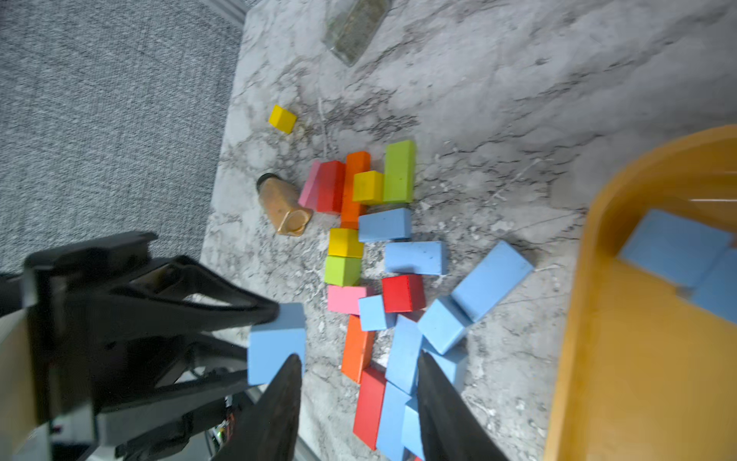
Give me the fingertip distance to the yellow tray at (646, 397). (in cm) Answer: 18.2 cm.
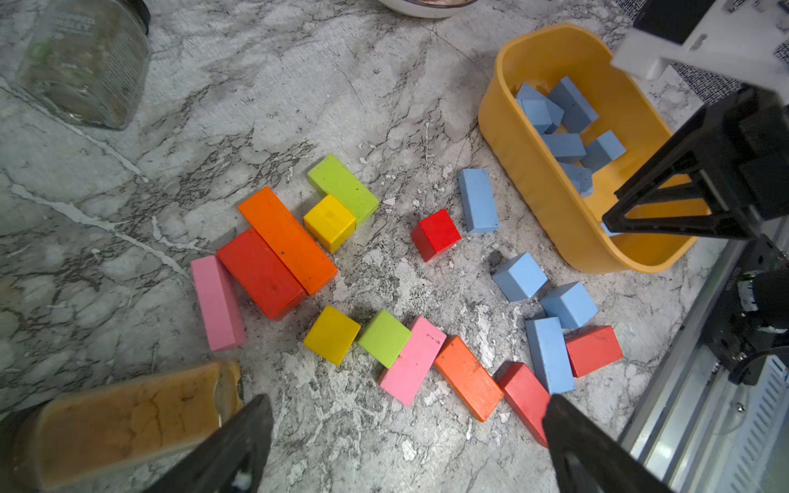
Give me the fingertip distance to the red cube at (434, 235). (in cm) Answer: 15.0 cm.
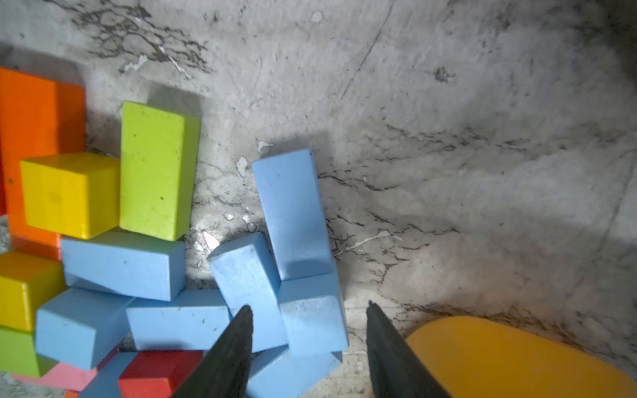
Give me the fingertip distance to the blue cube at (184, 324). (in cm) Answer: 8.4 cm.
